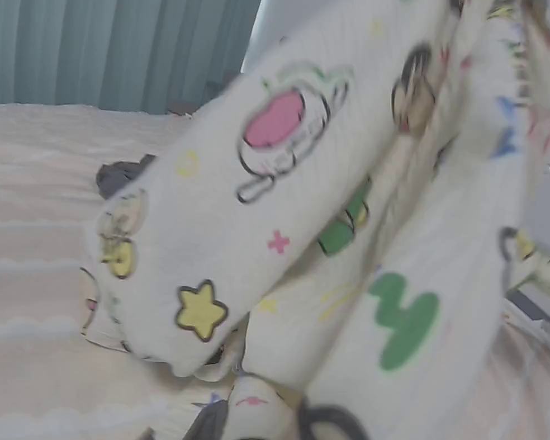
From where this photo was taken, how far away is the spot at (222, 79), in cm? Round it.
About 155cm from the camera.
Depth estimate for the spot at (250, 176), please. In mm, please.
It's about 118mm away.
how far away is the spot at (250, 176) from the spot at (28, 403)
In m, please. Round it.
It comes to 0.18m.
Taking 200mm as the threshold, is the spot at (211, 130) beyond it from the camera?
No
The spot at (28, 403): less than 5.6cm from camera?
No
